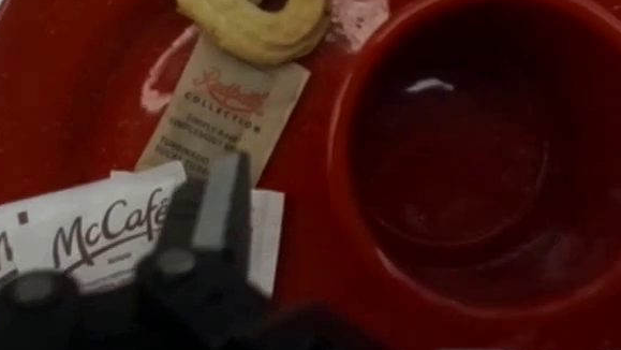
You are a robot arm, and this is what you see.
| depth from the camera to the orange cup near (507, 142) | 279 millimeters |
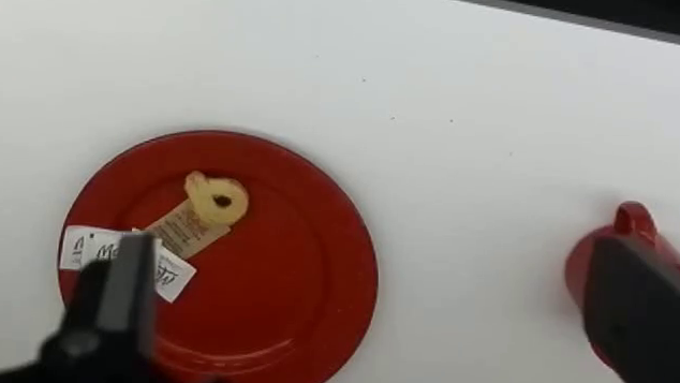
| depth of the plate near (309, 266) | 648 millimeters |
